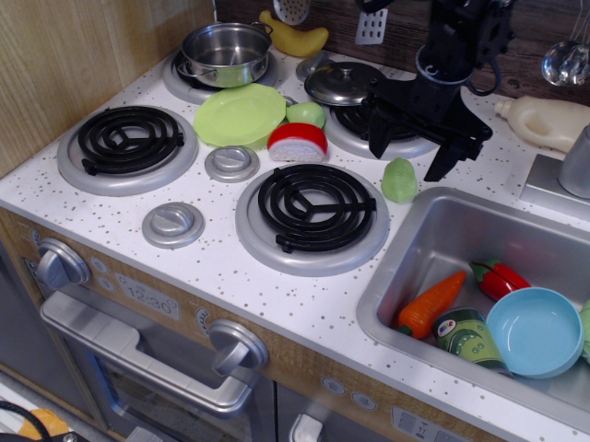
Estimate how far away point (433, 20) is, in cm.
37.3
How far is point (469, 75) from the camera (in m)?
0.382
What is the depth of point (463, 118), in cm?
42.2
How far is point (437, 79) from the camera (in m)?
0.377
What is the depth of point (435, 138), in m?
0.440
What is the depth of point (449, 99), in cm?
39.7
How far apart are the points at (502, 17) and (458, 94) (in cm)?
10.1
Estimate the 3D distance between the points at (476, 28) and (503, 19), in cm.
2.0
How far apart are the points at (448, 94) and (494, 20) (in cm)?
6.9
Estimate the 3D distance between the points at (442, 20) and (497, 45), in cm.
4.1
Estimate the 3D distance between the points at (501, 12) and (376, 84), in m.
0.120
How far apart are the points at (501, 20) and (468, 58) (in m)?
0.035
